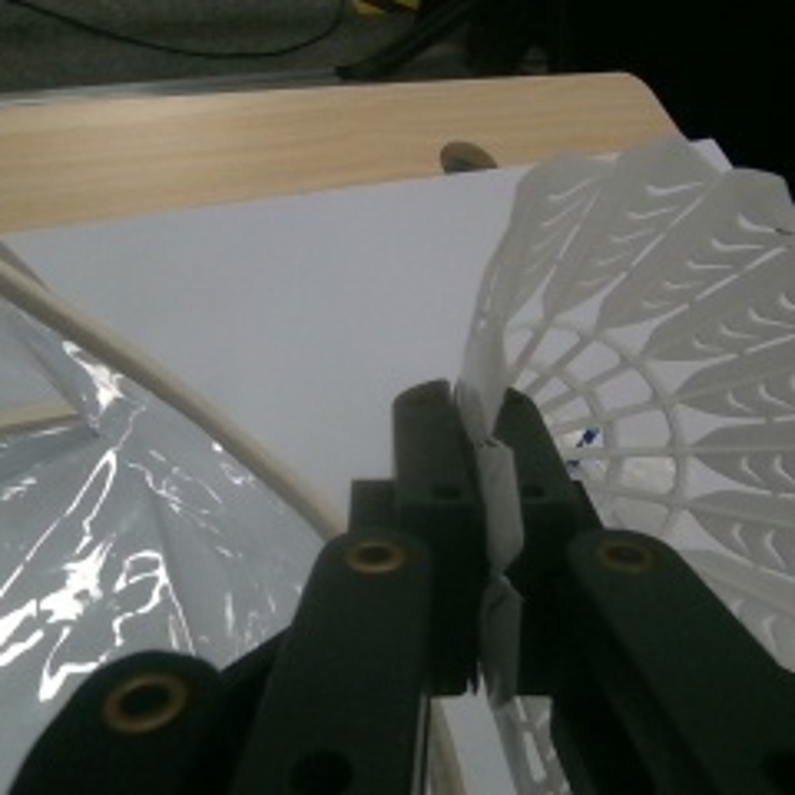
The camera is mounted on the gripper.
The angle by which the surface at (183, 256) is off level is 3°.
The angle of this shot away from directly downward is 35°.
